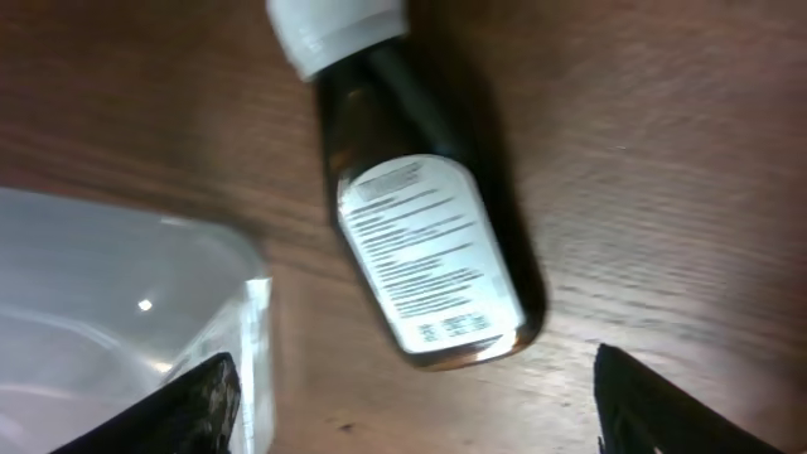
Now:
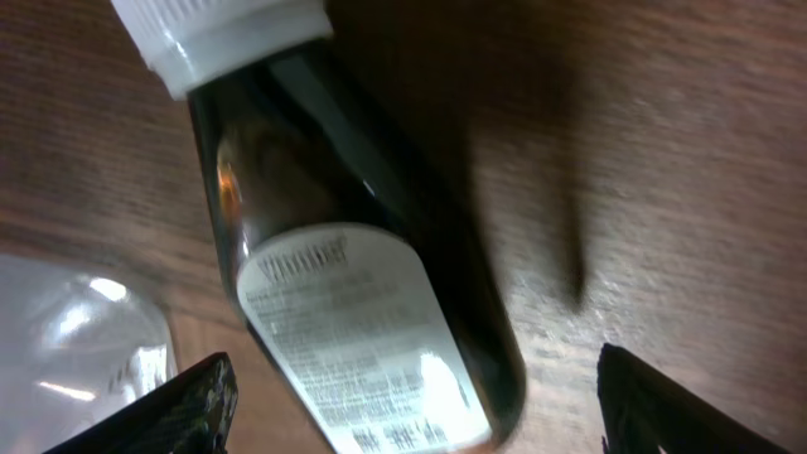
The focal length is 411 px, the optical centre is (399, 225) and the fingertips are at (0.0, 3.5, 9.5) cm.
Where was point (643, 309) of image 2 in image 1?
[643, 246]
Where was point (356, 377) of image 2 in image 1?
[421, 274]
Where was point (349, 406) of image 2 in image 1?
[415, 300]
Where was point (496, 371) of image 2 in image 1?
[523, 273]
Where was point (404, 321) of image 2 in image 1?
[458, 226]
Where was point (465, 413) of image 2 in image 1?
[501, 303]
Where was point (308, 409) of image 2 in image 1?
[381, 306]
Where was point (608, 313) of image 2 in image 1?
[614, 250]
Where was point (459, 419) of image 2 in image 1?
[497, 308]
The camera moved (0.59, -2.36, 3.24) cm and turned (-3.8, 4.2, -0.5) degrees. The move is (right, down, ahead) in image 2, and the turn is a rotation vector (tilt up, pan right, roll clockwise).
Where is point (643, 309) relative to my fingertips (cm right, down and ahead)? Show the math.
Same point in image 1: (643, 246)
Lens distortion: small
With the camera's turn undone = (643, 246) rotated by (3.8, -4.2, 0.5) degrees = (604, 220)
Parallax in y = 220 - 309 = -89 px
Pixels from centre = 220 - 225 = -5 px
Depth = (focal length * move down - pixels from centre * move ahead) / parallax = (411 * (-2.36) - (-5) * 3.24) / (-89) = (-969.96 - (-16.2)) / (-89) = -953.76 / (-89) = 10.7 cm
Right of the camera = (x - centre x) * depth / focal length = (643 - 399) * 10.7 / 411 = 6.4 cm
Down from the camera = (y - centre y) * depth / focal length = (309 - 225) * 10.7 / 411 = 2.2 cm
Offset = (right, down, depth) - fingertips = (6.4, 2.2, 10.7) - (0.0, 3.5, 9.5) = (6.4, -1.3, 1.2) cm
Between the fingers? no
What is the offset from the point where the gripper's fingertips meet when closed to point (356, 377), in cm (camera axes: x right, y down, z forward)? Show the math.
Same point in image 1: (421, 274)
Lens distortion: small
With the camera's turn undone = (421, 274) rotated by (3.8, -4.2, 0.5) degrees = (390, 247)
Parallax in y = 247 - 377 = -130 px
Pixels from centre = 247 - 225 = 22 px
Depth = (focal length * move down - pixels from centre * move ahead) / parallax = (411 * (-2.36) - 22 * 3.24) / (-130) = (-969.96 - 71.28) / (-130) = -1041.24 / (-130) = 8.0 cm
Right of the camera = (x - centre x) * depth / focal length = (356 - 399) * 8.0 / 411 = -0.8 cm
Down from the camera = (y - centre y) * depth / focal length = (377 - 225) * 8.0 / 411 = 3.0 cm
Offset = (right, down, depth) - fingertips = (-0.8, 3.0, 8.0) - (0.0, 3.5, 9.5) = (-0.8, -0.5, -1.5) cm
Between the fingers? maybe
